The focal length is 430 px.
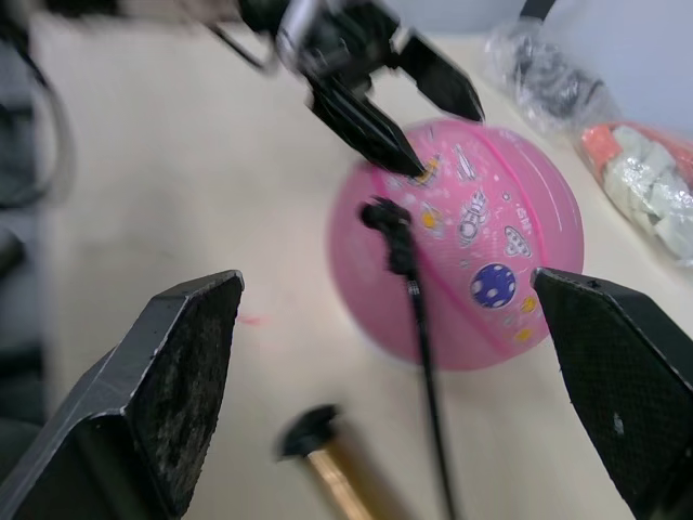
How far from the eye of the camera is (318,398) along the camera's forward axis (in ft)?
0.98

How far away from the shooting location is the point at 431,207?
0.833 ft

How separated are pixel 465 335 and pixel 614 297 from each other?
0.20 meters

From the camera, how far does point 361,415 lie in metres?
0.30

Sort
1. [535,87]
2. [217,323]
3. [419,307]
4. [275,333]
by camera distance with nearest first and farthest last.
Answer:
[217,323] < [419,307] < [275,333] < [535,87]

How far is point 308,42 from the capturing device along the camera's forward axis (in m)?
0.25

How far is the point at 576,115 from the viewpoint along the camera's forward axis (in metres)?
0.63

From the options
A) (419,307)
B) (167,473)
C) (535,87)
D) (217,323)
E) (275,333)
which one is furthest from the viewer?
(535,87)

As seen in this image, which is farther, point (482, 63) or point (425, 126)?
point (482, 63)

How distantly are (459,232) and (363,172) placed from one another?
0.250 feet

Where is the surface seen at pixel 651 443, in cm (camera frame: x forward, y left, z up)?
(6.3, -4.7, -2.8)

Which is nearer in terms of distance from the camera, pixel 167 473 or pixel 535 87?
pixel 167 473

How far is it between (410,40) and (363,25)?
0.04 m

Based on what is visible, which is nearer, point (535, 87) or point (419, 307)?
point (419, 307)

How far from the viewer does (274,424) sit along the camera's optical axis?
0.28m

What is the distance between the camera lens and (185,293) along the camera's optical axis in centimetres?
7.7

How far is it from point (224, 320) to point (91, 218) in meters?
0.34

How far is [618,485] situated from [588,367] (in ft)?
0.07

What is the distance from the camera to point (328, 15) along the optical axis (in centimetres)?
24.9

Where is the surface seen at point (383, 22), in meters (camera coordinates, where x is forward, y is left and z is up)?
(0.261, -0.024, 0.146)

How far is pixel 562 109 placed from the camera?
0.63m

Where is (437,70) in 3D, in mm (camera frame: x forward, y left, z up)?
(294, -65, 130)

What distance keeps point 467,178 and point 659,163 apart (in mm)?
447
